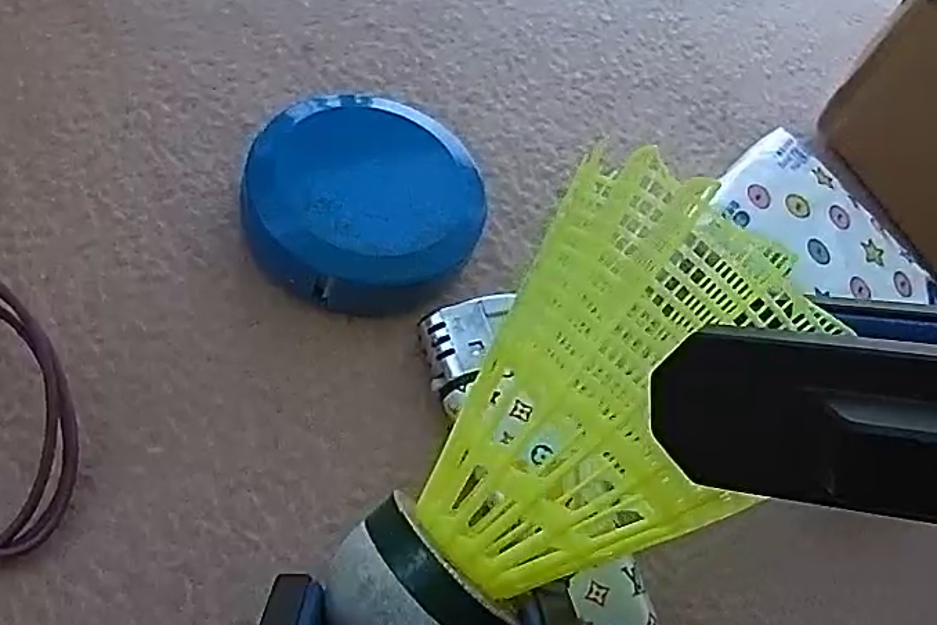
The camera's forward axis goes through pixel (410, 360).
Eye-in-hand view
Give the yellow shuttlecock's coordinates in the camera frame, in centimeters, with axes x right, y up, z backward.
1.7, -0.1, -11.0

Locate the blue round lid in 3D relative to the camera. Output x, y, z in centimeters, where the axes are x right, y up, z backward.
-1.1, 3.1, -16.2

